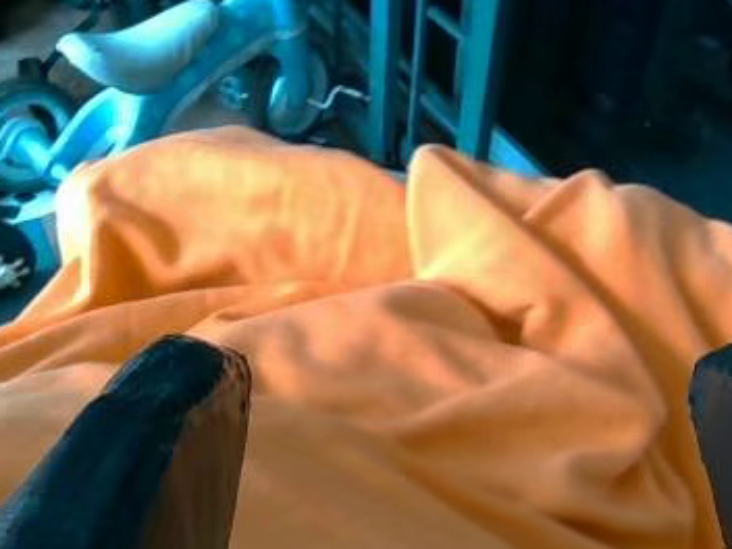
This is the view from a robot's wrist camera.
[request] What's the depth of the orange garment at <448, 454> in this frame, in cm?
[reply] 19.4
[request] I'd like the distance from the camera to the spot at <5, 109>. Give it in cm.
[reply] 113.5
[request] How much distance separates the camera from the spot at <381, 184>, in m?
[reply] 0.267
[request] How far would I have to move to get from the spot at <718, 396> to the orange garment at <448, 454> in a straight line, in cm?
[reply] 10.5
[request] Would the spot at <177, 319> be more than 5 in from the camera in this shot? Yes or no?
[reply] Yes.
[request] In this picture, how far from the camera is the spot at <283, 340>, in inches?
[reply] 8.6
